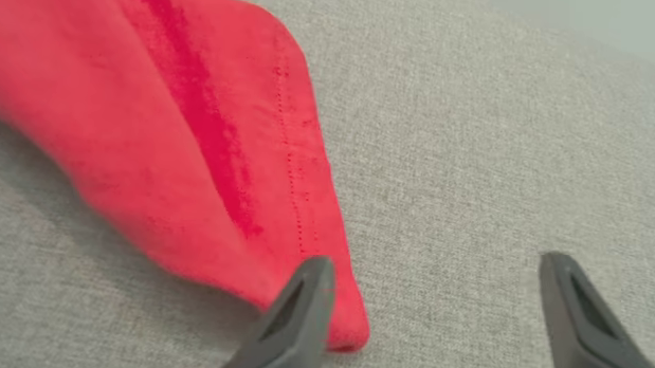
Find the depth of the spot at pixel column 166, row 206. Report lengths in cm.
about 14.8 centimetres
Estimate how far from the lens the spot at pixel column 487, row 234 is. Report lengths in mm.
about 199 millimetres
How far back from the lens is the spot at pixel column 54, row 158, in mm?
about 157 millimetres
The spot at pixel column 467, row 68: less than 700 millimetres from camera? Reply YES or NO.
YES
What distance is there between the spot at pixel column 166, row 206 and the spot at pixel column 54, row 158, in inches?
about 1.4 inches
